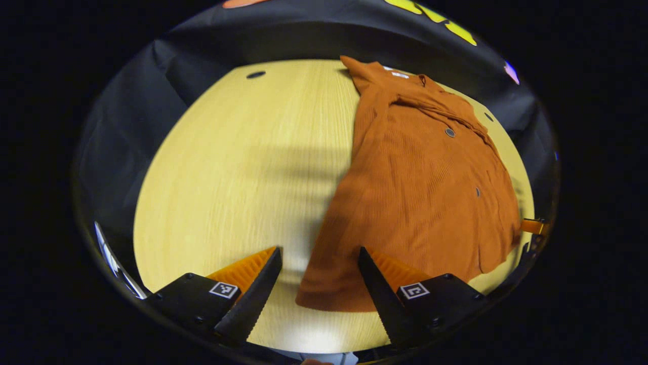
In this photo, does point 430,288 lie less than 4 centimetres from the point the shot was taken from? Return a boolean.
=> False
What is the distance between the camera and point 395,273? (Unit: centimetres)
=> About 8.9 centimetres.
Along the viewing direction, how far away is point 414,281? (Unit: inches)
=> About 2.9 inches.
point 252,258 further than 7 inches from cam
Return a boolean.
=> False
